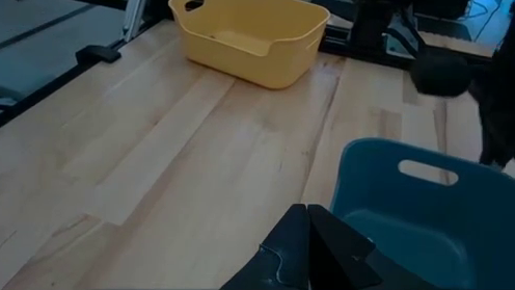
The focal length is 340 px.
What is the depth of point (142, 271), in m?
0.258
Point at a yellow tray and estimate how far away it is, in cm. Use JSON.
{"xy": [252, 29], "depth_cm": 54.2}
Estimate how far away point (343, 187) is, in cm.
28.0
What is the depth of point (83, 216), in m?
0.289
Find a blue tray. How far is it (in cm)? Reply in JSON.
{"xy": [462, 232], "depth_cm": 28.9}
